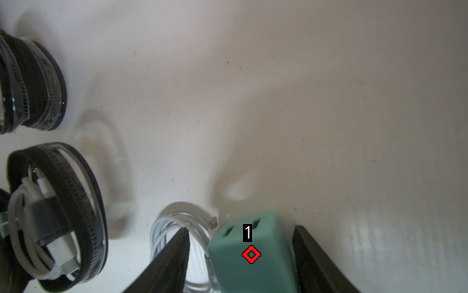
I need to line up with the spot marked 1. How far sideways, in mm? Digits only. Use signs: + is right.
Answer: +6
